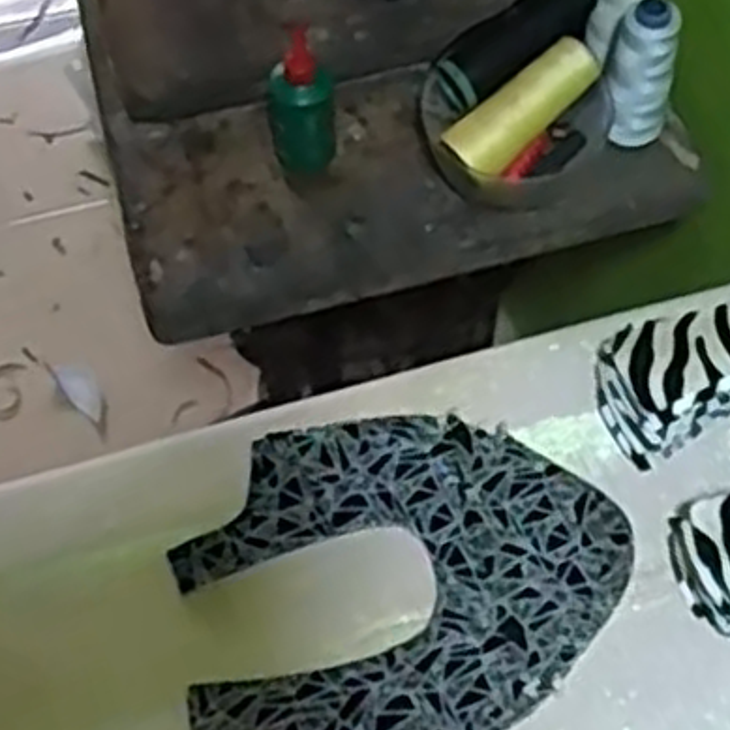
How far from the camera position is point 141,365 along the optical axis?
5.276 ft

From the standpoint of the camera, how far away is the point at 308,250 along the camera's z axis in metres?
0.790

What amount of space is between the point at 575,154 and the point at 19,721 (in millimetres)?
478

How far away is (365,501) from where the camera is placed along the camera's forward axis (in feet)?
2.246

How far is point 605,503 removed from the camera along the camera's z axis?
0.679 metres

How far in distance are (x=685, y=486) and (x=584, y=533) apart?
7.5 cm

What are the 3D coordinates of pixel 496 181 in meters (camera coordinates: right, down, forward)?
(0.085, -0.120, 0.779)

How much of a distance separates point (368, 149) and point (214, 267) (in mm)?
145

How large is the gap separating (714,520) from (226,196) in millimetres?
377

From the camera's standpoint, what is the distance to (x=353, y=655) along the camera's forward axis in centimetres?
65.7

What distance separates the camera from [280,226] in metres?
0.800

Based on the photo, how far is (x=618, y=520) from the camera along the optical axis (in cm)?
68.1

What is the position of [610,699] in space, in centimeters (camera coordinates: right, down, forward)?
(12.6, 16.9, 65.0)

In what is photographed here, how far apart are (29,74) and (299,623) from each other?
144.8cm

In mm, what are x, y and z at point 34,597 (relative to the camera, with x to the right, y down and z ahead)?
(-178, 123, 670)

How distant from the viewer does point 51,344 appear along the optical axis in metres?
1.631

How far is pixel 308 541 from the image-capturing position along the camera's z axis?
26.87 inches

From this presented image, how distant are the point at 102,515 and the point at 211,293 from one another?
0.525ft
